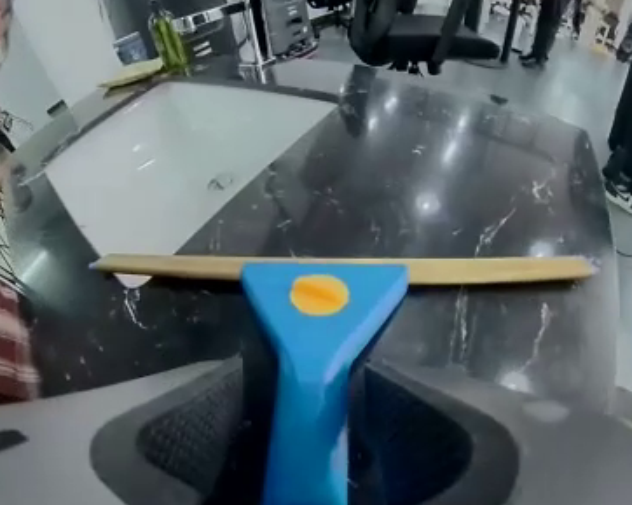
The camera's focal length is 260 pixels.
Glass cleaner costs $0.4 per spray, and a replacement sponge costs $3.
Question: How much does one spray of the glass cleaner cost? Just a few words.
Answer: $0.4 per spray

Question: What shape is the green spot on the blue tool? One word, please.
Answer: Oval, but it's orange.

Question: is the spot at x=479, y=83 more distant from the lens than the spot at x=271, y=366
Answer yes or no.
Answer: Yes.

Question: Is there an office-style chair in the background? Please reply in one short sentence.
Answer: Yes, there is a black chair behind the table.

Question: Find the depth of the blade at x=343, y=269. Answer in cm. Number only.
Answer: 13.6

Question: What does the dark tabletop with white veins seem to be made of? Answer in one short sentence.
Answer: It looks like black marble or a marble-patterned surface.

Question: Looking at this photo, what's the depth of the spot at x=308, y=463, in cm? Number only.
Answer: 9.2

